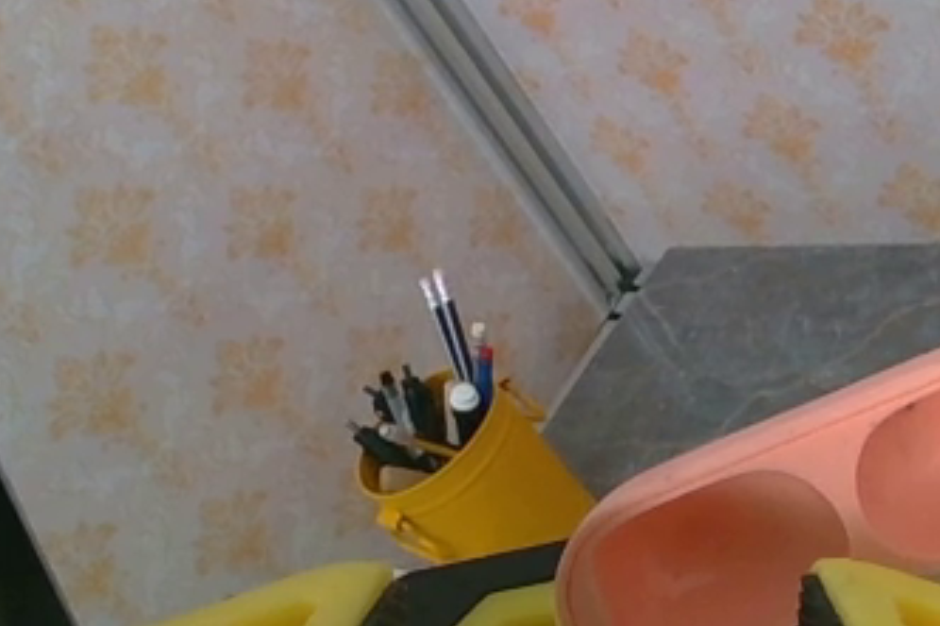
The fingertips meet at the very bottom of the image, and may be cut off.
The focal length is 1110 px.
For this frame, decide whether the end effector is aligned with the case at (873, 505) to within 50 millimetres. yes
